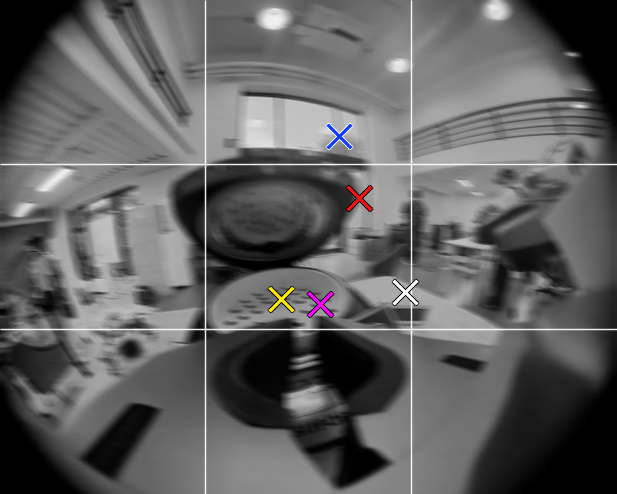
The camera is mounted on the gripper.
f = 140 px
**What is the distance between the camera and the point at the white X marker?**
54 cm

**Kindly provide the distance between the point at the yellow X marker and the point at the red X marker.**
452 cm

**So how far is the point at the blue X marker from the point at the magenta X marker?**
481 cm

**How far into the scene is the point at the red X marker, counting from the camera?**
412 cm

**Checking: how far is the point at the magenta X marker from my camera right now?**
23 cm

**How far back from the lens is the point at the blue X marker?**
356 cm

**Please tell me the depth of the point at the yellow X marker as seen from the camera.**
25 cm

